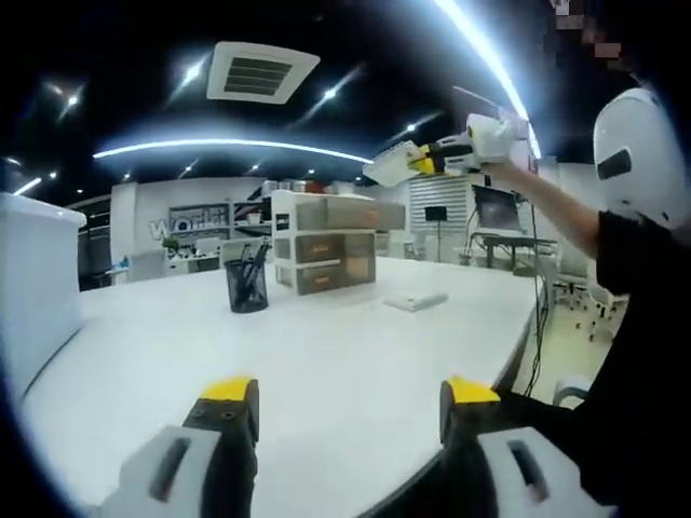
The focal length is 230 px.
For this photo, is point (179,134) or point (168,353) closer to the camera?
point (168,353)

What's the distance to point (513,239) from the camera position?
0.73m

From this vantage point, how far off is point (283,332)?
0.32m

